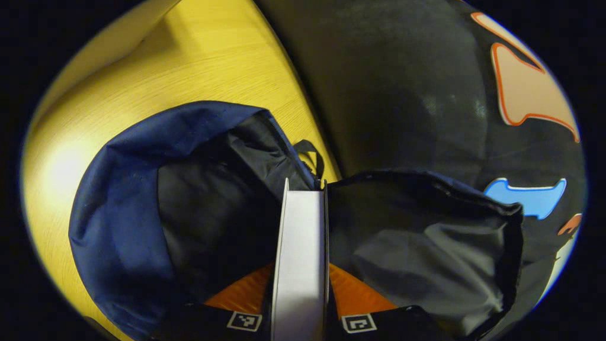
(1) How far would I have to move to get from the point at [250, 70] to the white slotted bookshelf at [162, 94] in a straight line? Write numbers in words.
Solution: Not in frame.
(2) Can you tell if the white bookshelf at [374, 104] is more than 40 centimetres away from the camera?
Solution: White bookshelf not visible.
(3) Which is the more faraway one, the yellow table at [208, 60] or the point at [371, 111]?
Solution: The point at [371, 111].
(4) Is it more than 70 centimetres from the camera to the point at [291, 65]?
Solution: No.
